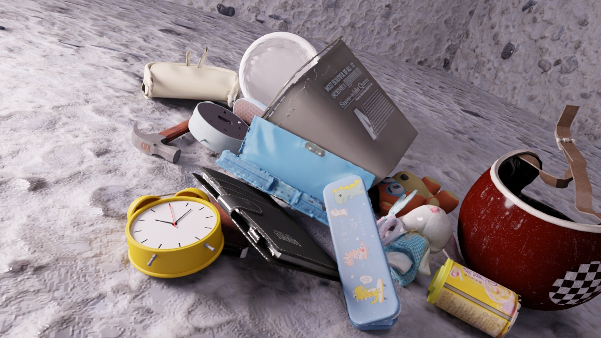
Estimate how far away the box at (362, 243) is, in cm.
56.1
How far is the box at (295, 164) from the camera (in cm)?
68.7
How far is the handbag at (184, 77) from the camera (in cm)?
98.6
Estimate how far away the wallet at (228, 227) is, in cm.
61.4
